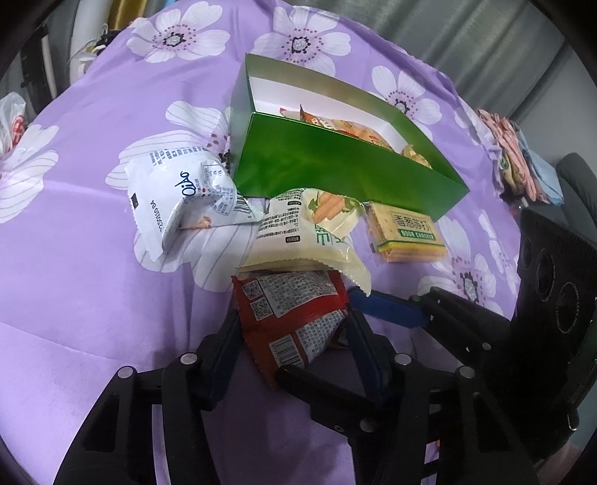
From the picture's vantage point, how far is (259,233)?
0.462 feet

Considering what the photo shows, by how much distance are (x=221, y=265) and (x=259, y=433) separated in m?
0.097

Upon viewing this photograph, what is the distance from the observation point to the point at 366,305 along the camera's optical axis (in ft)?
0.453

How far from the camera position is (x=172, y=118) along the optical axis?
0.587 feet

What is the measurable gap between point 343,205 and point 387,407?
0.129 m

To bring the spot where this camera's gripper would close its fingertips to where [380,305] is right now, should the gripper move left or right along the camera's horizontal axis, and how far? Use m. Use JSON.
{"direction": "right", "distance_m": 0.054}

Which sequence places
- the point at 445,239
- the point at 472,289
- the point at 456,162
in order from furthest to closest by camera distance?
the point at 456,162 > the point at 445,239 > the point at 472,289

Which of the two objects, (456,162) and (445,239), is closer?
(445,239)

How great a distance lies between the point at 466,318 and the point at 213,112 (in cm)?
30.3

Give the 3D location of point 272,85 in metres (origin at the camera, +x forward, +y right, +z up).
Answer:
(0.247, -0.032, 0.228)

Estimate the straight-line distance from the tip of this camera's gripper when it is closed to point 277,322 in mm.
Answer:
20

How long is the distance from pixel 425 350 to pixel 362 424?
12.0cm

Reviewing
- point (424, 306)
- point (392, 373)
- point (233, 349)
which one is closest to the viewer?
point (392, 373)

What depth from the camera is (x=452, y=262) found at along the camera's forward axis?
0.240m

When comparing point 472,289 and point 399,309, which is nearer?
point 399,309

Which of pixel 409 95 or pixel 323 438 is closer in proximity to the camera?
pixel 323 438

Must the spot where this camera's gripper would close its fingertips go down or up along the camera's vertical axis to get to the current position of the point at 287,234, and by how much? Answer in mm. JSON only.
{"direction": "up", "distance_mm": 46}

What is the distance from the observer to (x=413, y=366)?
68mm

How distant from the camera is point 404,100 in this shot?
0.448 m

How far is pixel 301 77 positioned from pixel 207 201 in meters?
0.246

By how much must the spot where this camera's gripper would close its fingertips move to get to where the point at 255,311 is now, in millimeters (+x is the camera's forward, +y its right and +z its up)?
(-16, -21, 6)

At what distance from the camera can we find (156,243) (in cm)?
10.1

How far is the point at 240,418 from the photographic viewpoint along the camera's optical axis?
8.9cm

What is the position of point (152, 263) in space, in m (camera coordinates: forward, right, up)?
(0.113, -0.083, -0.005)

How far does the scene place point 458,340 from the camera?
0.105m

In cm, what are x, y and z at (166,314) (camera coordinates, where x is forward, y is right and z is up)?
(10.4, -6.8, -3.1)

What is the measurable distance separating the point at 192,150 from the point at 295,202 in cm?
7.0
